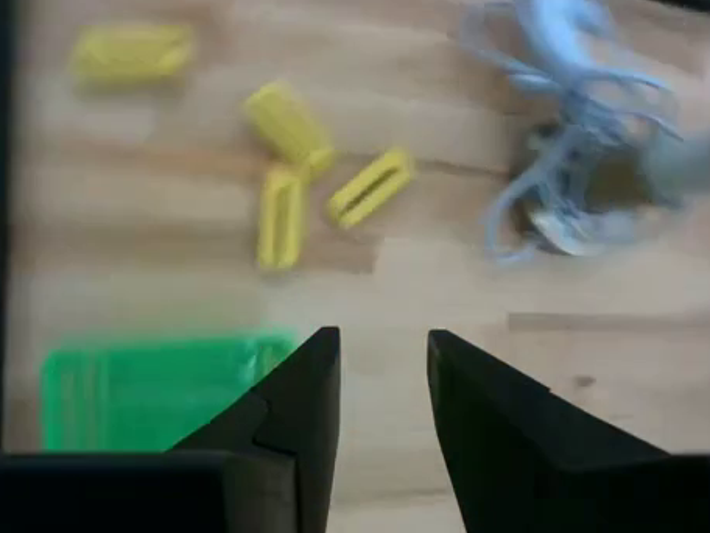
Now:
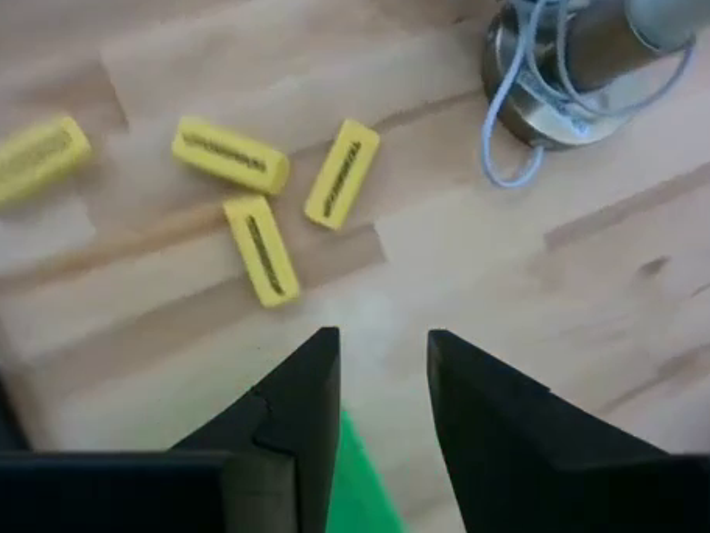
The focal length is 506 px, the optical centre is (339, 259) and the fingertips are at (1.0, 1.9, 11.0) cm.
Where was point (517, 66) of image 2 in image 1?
[541, 168]
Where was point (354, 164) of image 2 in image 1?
[384, 184]
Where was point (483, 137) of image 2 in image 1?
[492, 212]
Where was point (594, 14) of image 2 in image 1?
[619, 156]
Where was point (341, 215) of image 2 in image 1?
[353, 221]
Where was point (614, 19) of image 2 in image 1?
[630, 165]
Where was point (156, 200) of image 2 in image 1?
[209, 136]
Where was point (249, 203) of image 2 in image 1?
[288, 177]
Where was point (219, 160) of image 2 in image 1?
[275, 131]
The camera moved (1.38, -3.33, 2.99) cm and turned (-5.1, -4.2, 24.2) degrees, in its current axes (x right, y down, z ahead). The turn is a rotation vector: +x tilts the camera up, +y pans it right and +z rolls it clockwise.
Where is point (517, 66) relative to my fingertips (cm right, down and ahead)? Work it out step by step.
Same point in image 1: (541, 168)
Lens distortion: small
Without the rotation = (541, 168) rotated by (5.1, 4.2, -24.2) degrees = (522, 30)
Shift in y = 30 - 66 = -36 px
Pixels from centre = 30 - 259 = -229 px
Depth = (focal length · move down - pixels from centre · move ahead) / shift = (506 · (-3.33) - (-229) · 2.99) / (-36) = (-1684.98 - (-684.71)) / (-36) = -1000.27 / (-36) = 27.8 cm
Right of the camera = (x - centre x) · depth / focal length = (517 - 339) · 27.8 / 506 = 9.8 cm
Down from the camera = (y - centre y) · depth / focal length = (66 - 259) · 27.8 / 506 = -10.6 cm
From the fingertips = (right, down, depth) - fingertips = (9.8, -10.6, 27.8) - (1.0, 1.9, 11.0) = (8.8, -12.5, 16.8) cm
Between the fingers? no
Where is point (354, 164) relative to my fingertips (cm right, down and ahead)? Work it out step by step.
Same point in image 1: (384, 184)
Lens distortion: small
Without the rotation = (384, 184) rotated by (5.1, 4.2, -24.2) degrees = (377, 118)
Shift in y = 118 - 164 = -46 px
Pixels from centre = 118 - 259 = -141 px
Depth = (focal length · move down - pixels from centre · move ahead) / shift = (506 · (-3.33) - (-141) · 2.99) / (-46) = (-1684.98 - (-421.59)) / (-46) = -1263.39 / (-46) = 27.5 cm
Right of the camera = (x - centre x) · depth / focal length = (354 - 339) · 27.5 / 506 = 0.8 cm
Down from the camera = (y - centre y) · depth / focal length = (164 - 259) · 27.5 / 506 = -5.2 cm
From the fingertips = (right, down, depth) - fingertips = (0.8, -5.2, 27.5) - (1.0, 1.9, 11.0) = (-0.2, -7.1, 16.5) cm
Between the fingers? no
